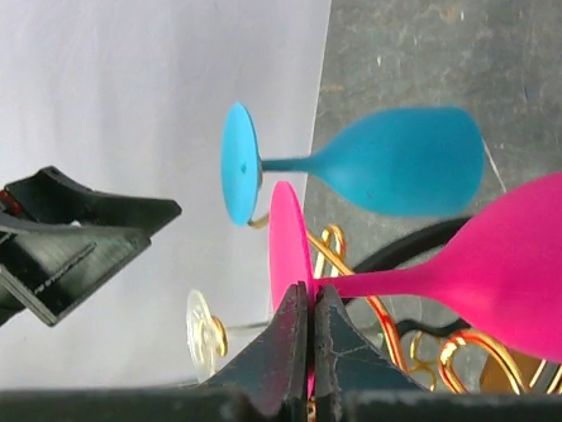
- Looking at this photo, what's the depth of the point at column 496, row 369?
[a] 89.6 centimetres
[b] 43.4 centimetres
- b
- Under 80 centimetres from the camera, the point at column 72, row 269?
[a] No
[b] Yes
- b
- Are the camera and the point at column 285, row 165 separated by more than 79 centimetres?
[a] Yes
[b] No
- b
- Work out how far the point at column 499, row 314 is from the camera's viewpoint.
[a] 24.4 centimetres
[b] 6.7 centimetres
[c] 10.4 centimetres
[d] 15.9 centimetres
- d
